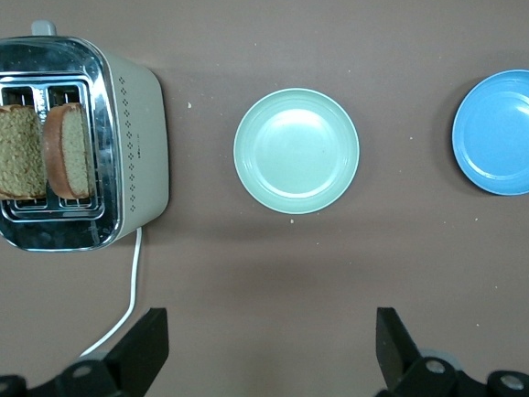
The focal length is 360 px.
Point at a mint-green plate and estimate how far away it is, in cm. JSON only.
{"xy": [295, 150], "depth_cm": 57.7}
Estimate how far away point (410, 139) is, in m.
0.581
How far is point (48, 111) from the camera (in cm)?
39.8
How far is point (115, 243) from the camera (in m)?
0.602
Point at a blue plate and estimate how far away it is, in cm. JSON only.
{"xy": [514, 133], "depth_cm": 56.8}
